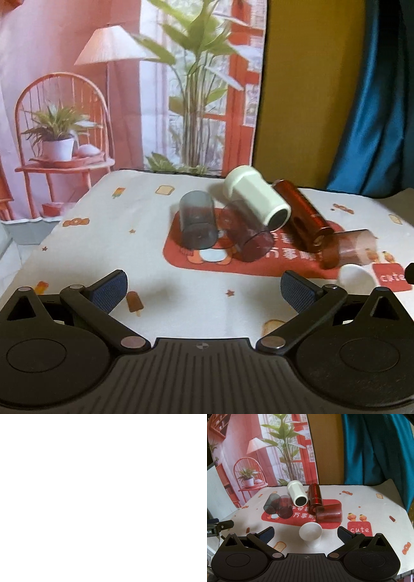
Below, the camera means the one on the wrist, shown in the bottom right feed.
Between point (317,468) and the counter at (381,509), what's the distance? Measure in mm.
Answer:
Straight line: 568mm.
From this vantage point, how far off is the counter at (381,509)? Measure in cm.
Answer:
Roughly 32.9cm.
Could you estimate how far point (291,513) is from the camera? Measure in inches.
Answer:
I'd estimate 15.5in.
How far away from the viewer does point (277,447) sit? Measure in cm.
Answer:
Maybe 65.6cm.
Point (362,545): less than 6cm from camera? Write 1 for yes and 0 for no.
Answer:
0
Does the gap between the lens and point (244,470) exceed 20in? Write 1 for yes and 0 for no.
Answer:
1
